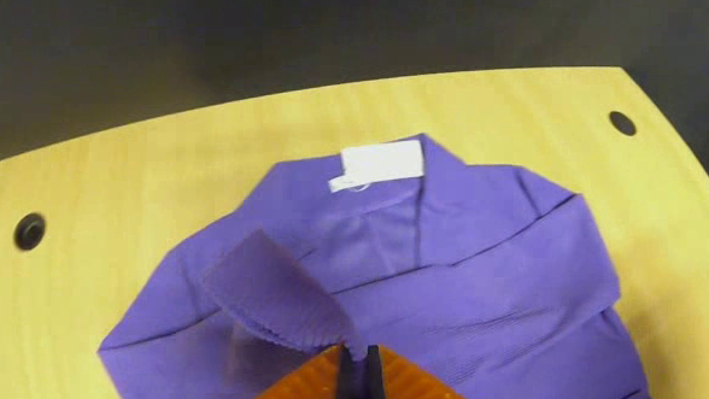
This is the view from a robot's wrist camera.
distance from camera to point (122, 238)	377 millimeters
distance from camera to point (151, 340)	310 millimeters
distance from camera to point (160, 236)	383 millimeters
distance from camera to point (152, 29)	321 millimeters
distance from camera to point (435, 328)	331 millimeters
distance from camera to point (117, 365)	289 millimeters
